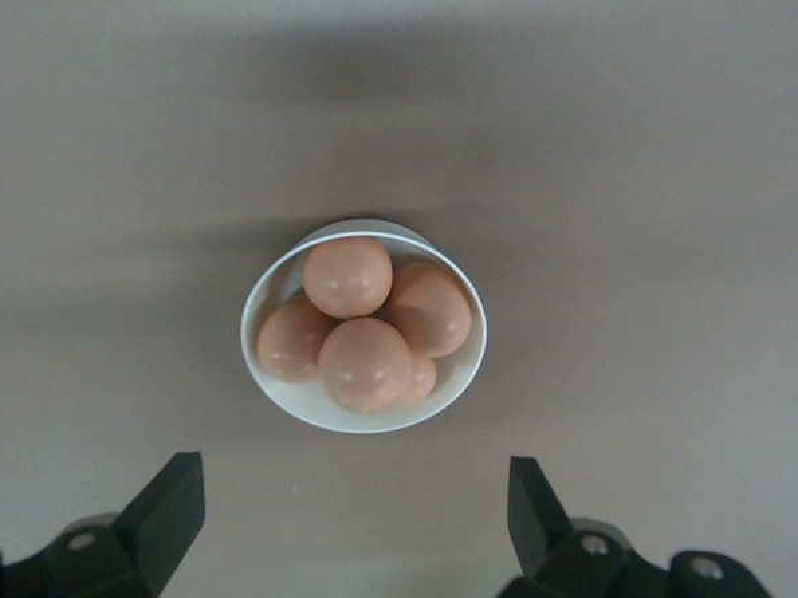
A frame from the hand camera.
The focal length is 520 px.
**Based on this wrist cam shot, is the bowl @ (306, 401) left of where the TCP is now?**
yes

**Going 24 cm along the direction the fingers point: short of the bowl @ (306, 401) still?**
no

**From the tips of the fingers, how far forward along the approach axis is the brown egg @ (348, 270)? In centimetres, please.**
around 7.0 cm

